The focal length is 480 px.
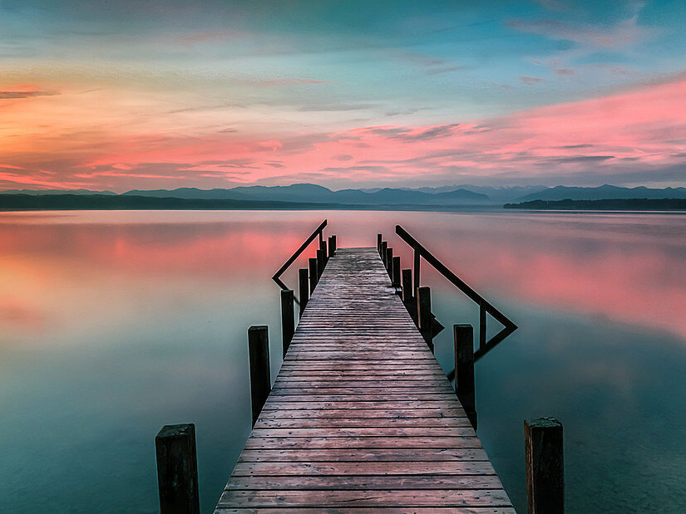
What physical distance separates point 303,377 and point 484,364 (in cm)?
730

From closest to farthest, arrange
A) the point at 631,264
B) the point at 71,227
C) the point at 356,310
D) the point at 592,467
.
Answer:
the point at 592,467 < the point at 356,310 < the point at 631,264 < the point at 71,227

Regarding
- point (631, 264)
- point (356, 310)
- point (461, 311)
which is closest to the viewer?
point (356, 310)

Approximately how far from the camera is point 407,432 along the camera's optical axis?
16.2 ft

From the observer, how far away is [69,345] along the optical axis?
1542 cm

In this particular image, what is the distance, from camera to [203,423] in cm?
957

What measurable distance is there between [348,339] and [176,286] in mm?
19237

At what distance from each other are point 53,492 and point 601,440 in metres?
8.79

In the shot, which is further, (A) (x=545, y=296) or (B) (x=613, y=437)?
(A) (x=545, y=296)

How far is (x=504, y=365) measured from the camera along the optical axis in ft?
40.7

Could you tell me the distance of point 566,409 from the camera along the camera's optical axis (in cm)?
961

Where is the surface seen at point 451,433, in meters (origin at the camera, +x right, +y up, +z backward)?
(1.12, -1.80, -4.91)

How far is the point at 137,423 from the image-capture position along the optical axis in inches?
378

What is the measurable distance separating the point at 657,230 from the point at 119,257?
6572 centimetres

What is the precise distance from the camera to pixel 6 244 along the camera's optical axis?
1935 inches

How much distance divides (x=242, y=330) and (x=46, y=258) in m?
28.0

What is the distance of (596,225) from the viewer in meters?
78.5

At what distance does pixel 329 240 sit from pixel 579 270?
16462mm

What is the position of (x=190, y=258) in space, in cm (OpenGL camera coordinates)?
(-1146, -13, -3663)

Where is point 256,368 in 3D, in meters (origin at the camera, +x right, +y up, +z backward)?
(-1.08, -1.40, -6.11)

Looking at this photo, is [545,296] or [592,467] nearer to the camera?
[592,467]

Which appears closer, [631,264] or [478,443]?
[478,443]

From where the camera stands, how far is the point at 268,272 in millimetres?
29425
